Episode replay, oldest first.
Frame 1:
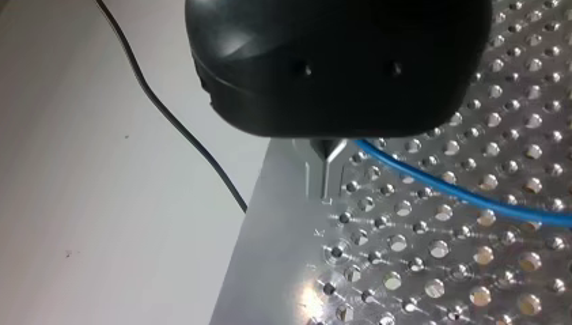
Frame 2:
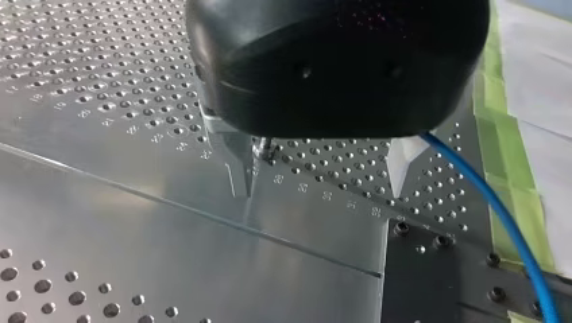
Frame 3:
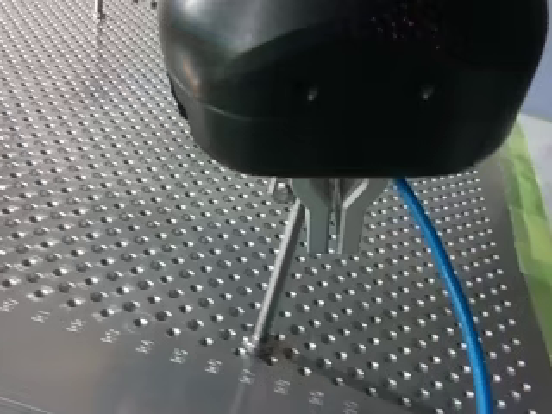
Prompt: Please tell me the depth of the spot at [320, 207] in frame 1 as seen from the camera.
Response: approximately 24.0 cm

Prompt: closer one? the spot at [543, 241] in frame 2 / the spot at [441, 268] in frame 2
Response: the spot at [441, 268] in frame 2

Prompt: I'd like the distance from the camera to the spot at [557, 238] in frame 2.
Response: approximately 34.1 cm

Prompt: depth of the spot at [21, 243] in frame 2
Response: approximately 23.9 cm

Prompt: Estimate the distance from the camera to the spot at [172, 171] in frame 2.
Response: approximately 30.1 cm

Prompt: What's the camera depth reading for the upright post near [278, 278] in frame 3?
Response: approximately 28.0 cm

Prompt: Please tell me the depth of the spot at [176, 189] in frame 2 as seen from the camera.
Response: approximately 29.1 cm

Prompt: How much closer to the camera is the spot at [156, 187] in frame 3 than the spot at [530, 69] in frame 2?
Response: 15.2 cm

